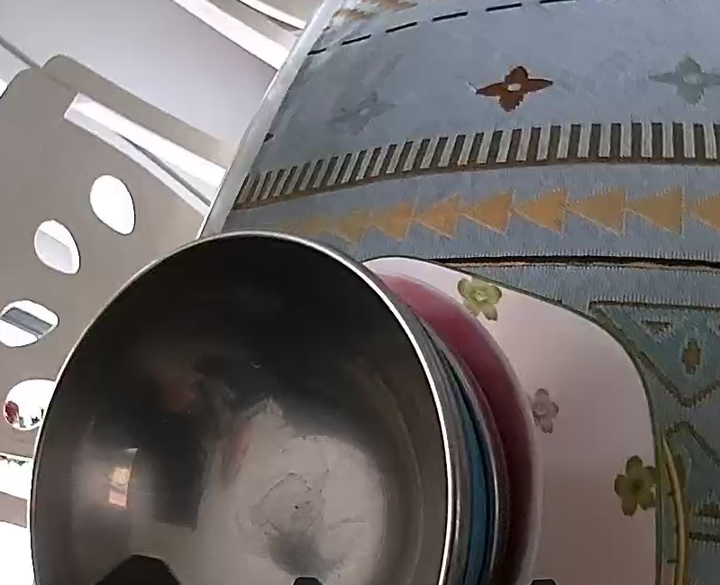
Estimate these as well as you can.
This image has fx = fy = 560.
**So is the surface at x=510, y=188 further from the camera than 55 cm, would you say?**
no

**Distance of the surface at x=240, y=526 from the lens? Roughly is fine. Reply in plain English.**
The picture puts the surface at x=240, y=526 at a depth of 14 cm.

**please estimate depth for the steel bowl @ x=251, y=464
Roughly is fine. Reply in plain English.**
From the lens, the steel bowl @ x=251, y=464 is about 15 cm away.

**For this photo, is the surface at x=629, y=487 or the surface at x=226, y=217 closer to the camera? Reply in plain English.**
Measured from the camera, the closer of the surface at x=629, y=487 and the surface at x=226, y=217 is the surface at x=629, y=487.

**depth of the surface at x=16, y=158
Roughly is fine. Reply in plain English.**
The estimated depth of the surface at x=16, y=158 from the camera is 38 cm.

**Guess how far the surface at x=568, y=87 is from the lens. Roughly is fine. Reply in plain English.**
In this image, the depth of the surface at x=568, y=87 is roughly 28 cm.

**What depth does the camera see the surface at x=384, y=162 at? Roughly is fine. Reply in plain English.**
The scene depth at the surface at x=384, y=162 is 32 cm.

